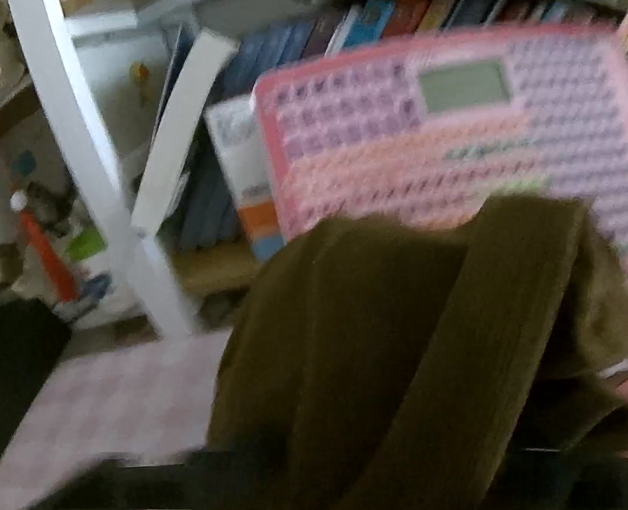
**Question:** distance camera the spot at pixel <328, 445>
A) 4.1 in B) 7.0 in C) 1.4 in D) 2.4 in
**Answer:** A

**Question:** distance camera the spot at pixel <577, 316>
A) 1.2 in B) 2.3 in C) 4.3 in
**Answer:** C

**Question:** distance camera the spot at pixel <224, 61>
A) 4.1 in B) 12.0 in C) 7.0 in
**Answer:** B

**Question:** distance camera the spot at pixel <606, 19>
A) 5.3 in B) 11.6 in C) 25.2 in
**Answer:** B

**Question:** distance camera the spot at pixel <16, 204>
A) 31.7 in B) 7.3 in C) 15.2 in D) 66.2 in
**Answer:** C

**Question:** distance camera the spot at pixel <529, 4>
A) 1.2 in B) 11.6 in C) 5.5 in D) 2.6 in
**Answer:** B

